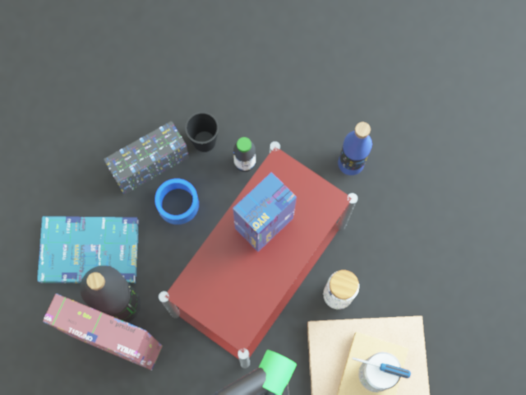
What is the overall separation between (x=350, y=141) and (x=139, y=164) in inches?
18.16

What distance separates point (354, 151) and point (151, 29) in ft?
1.982

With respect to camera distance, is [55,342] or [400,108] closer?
[55,342]

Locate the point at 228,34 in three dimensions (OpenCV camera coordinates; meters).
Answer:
(-0.084, -0.390, 2.089)

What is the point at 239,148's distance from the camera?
1877 millimetres

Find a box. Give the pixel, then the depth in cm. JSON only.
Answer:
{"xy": [265, 211], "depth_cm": 155.1}

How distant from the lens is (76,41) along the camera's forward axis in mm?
2082

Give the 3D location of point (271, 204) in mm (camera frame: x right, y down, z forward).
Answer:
(15, 12, 1555)

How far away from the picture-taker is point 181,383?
1875 mm

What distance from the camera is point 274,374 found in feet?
4.588

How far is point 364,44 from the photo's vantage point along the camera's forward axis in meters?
2.085

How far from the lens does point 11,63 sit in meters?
2.066

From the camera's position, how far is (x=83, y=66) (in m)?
2.065

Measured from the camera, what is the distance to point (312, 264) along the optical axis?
1938 mm

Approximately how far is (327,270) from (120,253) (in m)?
0.461

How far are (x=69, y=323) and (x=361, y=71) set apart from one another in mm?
915

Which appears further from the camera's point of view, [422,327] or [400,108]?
[400,108]

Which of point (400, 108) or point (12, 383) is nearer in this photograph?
point (12, 383)
